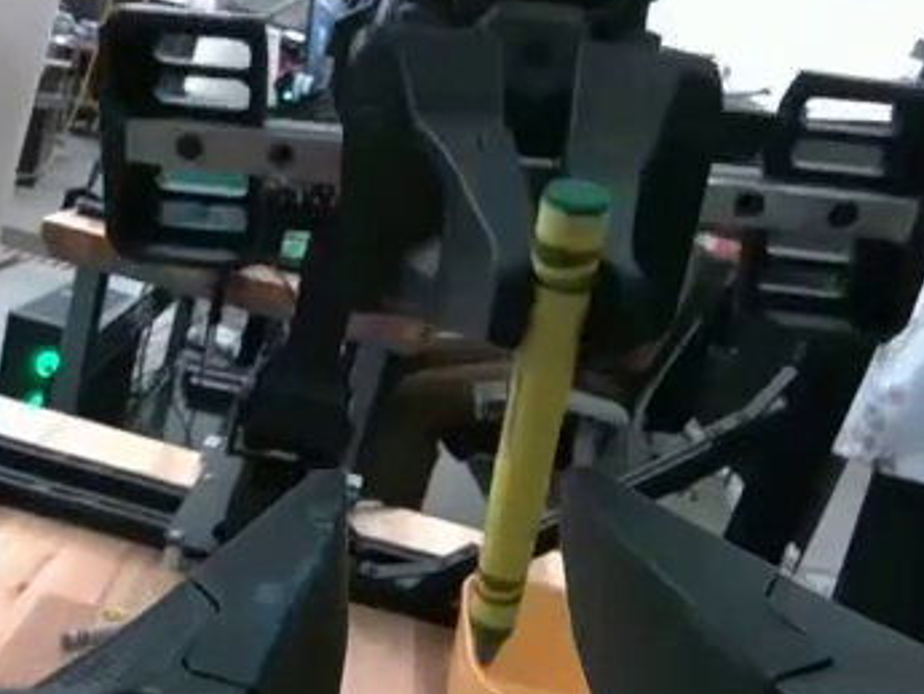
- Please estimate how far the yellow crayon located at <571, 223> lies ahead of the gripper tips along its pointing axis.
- ~0.7 in
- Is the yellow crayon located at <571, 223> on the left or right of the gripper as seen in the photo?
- right
